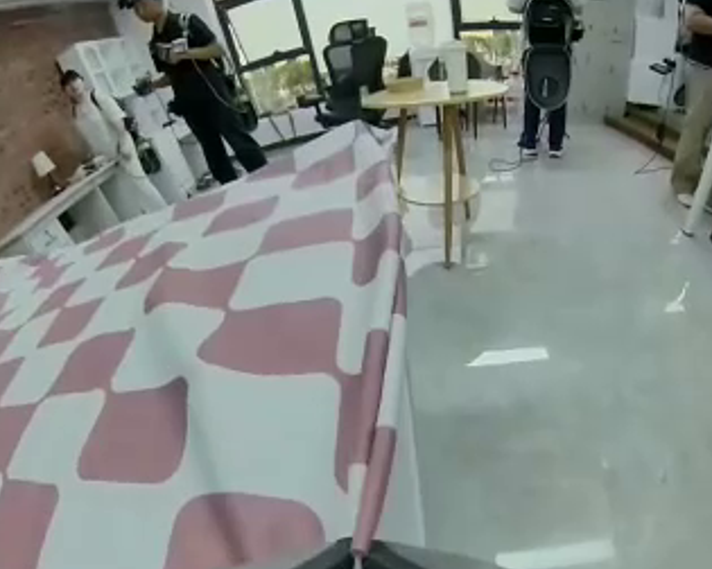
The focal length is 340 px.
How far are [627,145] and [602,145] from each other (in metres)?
0.33

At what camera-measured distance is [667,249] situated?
1.64m

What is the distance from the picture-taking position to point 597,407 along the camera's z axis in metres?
1.00

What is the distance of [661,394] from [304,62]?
202.86 inches

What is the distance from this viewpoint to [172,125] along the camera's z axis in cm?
402.2

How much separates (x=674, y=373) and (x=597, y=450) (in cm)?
52.8

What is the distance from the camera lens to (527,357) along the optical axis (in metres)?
1.22

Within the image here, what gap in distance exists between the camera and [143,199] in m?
3.00

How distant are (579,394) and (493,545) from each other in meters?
0.62

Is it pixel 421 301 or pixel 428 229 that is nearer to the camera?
pixel 421 301

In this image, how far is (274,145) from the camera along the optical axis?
4.83 m

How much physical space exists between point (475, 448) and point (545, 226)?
1511mm

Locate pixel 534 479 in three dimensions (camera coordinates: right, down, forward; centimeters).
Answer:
(54.7, 55.9, 85.1)

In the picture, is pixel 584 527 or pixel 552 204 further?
pixel 552 204

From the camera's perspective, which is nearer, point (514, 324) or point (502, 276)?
point (514, 324)

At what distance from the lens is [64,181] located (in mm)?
2772

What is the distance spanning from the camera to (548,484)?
2.721 ft

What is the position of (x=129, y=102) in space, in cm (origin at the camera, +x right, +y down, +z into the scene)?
(-250.2, -220.0, 351.8)

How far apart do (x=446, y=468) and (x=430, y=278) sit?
3.192 ft

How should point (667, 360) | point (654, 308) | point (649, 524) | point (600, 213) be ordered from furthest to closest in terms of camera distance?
point (600, 213) → point (654, 308) → point (667, 360) → point (649, 524)

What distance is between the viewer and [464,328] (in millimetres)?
1400

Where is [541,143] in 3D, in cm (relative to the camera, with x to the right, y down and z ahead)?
(172.1, -141.0, 310.7)

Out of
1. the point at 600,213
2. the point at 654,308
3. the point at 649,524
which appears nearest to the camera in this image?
the point at 649,524
